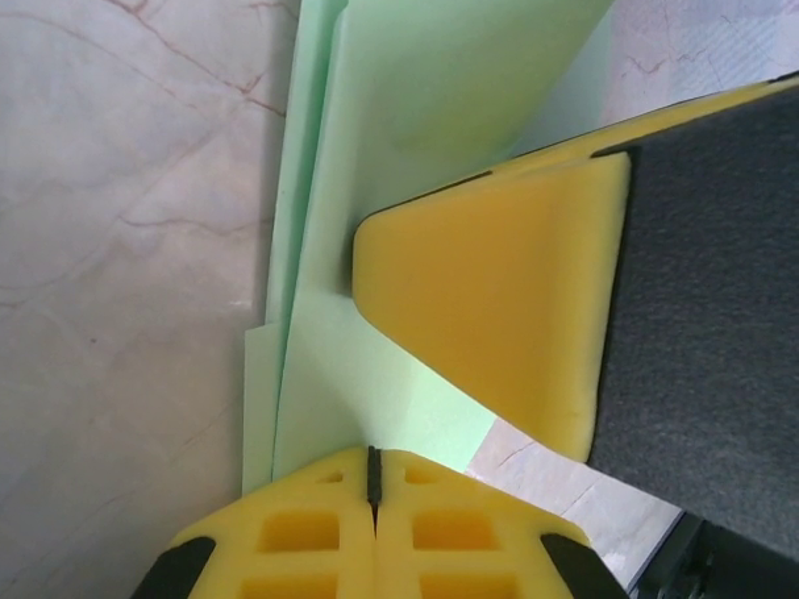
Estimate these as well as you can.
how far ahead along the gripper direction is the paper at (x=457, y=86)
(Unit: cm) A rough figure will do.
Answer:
I'd say 3cm.
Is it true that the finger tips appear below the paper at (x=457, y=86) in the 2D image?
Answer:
Yes.
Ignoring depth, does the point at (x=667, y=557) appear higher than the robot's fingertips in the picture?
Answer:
No.
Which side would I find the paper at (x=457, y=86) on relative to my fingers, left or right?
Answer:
Right, that's it.
